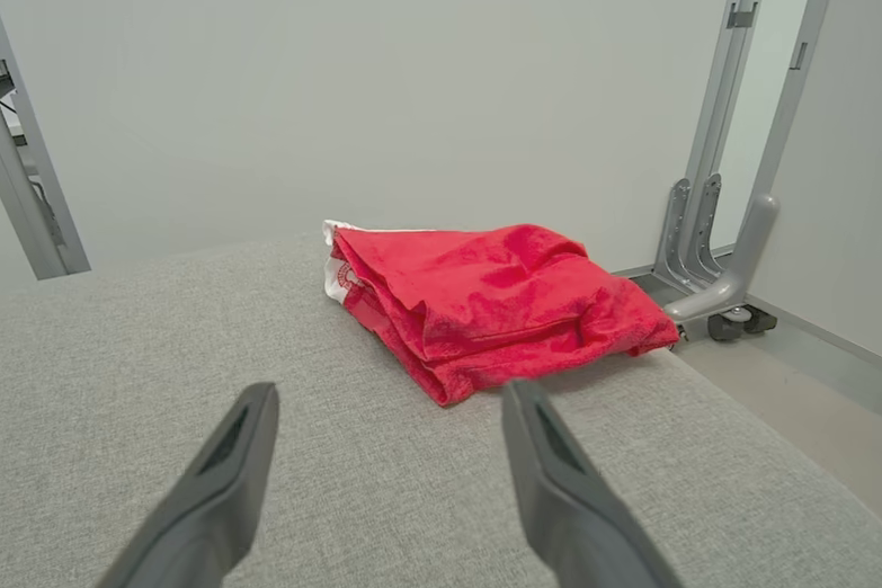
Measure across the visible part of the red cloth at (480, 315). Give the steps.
True span ≈ 18.2 cm
Opposite edges: (355, 316), (664, 314)
Span in the image = √((664 − 355)² + (316 − 314)²) = 309 px
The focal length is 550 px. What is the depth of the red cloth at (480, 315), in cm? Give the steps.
Depth = focal length × true span / span in the image = 550 × 18.2 / 309 = 32.4 cm
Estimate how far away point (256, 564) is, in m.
0.218
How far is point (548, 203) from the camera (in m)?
0.892
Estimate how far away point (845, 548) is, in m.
0.220
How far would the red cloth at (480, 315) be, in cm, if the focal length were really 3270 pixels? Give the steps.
Depth = focal length × true span / span in the image = 3270 × 18.2 / 309 = 192.6 cm
